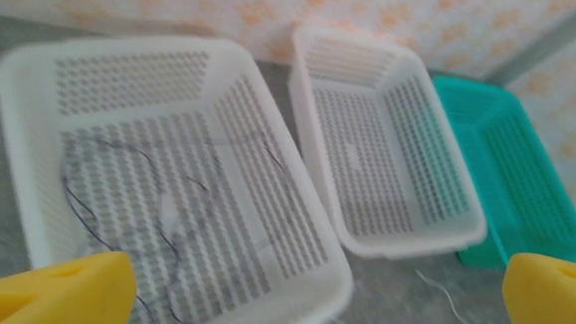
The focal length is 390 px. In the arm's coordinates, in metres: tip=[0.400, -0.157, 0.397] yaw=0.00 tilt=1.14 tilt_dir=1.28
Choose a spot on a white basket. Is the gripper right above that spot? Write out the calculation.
White basket: at (264, 278)
Going straight down, the gripper lands: below the picture
Error right in the picture ≈ 0.146 m
Error up in the picture ≈ 0.093 m
Picture right, in the arm's axes = (cos(yaw), sin(yaw)) = (cos(0.00), sin(0.00)) = (1.000, 0.000)
Picture up, in the arm's axes = (-sin(yaw), cos(yaw)) = (0.000, 1.000)
Move = error right * picture right + error up * picture up = 0.146 * (1.000, 0.000) + 0.093 * (0.000, 1.000) = (0.146, 0.093) m
New position = tip + move = (0.400, -0.157) + (0.146, 0.093) = (0.546, -0.064) m
Length of the move = sqrt(0.146^2 + 0.093^2) = 0.173 m
Lined up (within 0.02 m)? 0.173 >= 0.02, so no
